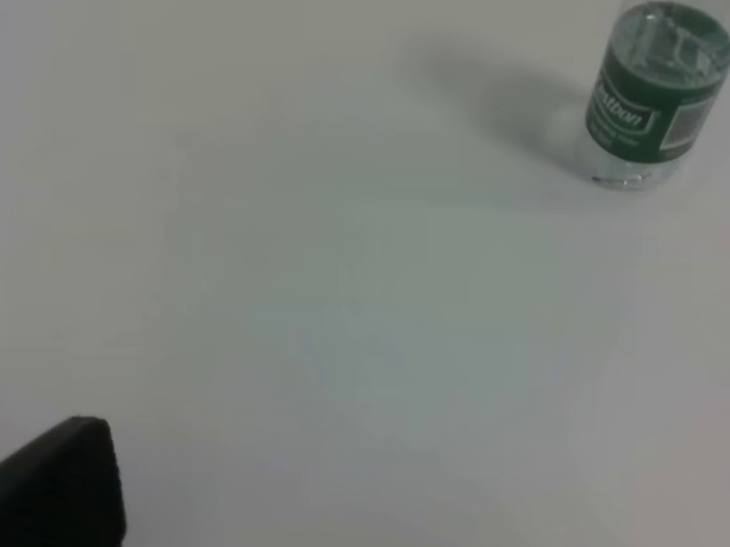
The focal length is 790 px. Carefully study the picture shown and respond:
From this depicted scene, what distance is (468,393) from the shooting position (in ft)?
1.128

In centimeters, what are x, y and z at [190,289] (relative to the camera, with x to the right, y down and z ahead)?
(-8.3, 0.7, 38.0)

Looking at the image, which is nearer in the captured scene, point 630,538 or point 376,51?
point 630,538

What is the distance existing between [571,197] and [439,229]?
0.244ft

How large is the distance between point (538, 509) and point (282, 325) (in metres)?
0.138

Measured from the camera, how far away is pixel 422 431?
0.332 meters

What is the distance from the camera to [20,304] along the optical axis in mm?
373

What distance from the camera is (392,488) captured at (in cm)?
31.6

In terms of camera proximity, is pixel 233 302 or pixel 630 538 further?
pixel 233 302

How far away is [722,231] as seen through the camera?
405 mm

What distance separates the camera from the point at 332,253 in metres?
0.394

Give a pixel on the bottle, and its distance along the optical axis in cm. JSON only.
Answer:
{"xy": [654, 94], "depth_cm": 35.8}

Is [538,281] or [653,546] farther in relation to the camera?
[538,281]

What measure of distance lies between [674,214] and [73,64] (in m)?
0.354

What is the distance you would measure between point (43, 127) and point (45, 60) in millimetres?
59

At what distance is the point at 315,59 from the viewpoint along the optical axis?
48.6 cm

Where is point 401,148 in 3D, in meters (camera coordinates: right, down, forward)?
(0.020, -0.070, 0.440)

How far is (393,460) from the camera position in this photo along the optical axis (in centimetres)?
32.4
